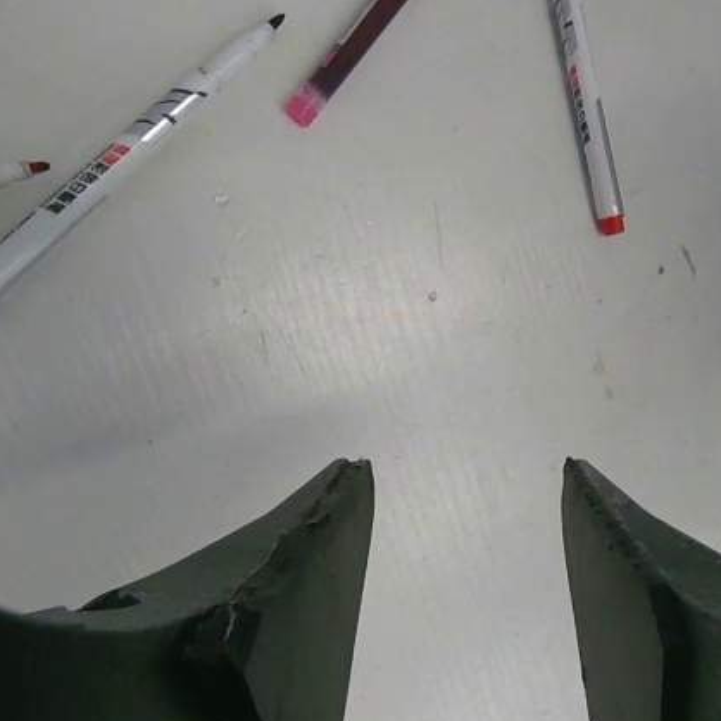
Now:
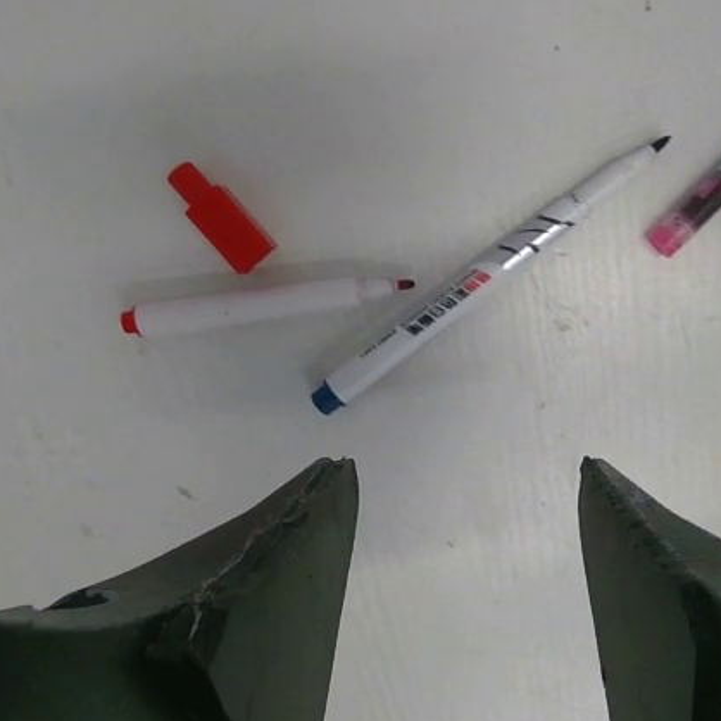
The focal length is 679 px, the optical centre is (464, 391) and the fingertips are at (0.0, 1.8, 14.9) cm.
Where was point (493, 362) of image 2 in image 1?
[152, 239]
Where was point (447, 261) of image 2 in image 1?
[80, 139]
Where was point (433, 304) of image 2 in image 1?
[73, 181]
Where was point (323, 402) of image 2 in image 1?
out of view
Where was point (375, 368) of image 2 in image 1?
[19, 255]
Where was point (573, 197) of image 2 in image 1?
[201, 70]
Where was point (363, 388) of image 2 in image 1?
[9, 279]
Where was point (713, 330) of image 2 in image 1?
[366, 195]
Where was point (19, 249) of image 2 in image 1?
out of view
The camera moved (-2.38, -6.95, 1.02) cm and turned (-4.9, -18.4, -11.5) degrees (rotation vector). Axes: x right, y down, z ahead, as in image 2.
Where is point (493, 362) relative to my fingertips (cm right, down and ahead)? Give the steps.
Match in image 1: (152, 239)
Lens distortion: small
With the camera's turn undone = (152, 239) rotated by (4.9, 18.4, 11.5) degrees = (423, 156)
Shift in y = 156 - 362 = -206 px
Pixels from centre = 156 - 391 = -235 px
Depth = (focal length × move down - pixels from centre × move ahead) / shift = (679 × (-6.95) - (-235) × 1.02) / (-206) = (-4719.05 - (-239.7)) / (-206) = -4479.35 / (-206) = 21.7 cm
Right of the camera = (x - centre x) × depth / focal length = (493 - 464) × 21.7 / 679 = 0.9 cm
Down from the camera = (y - centre y) × depth / focal length = (362 - 391) × 21.7 / 679 = -0.9 cm
Offset = (right, down, depth) - fingertips = (0.9, -0.9, 21.7) - (0.0, 1.8, 14.9) = (0.9, -2.7, 6.8) cm
Between the fingers? no
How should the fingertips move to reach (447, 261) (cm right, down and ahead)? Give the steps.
Match in image 1: (80, 139)
Lens distortion: small
With the camera's turn undone = (80, 139) rotated by (4.9, 18.4, 11.5) degrees = (378, 55)
Shift in y = 55 - 261 = -206 px
Pixels from centre = 55 - 391 = -336 px
Depth = (focal length × move down - pixels from centre × move ahead) / shift = (679 × (-6.95) - (-336) × 1.02) / (-206) = (-4719.05 - (-342.72)) / (-206) = -4376.33 / (-206) = 21.2 cm
Right of the camera = (x - centre x) × depth / focal length = (447 - 464) × 21.2 / 679 = -0.5 cm
Down from the camera = (y - centre y) × depth / focal length = (261 - 391) × 21.2 / 679 = -4.1 cm
Offset = (right, down, depth) - fingertips = (-0.5, -4.1, 21.2) - (0.0, 1.8, 14.9) = (-0.5, -5.9, 6.3) cm
Between the fingers? no
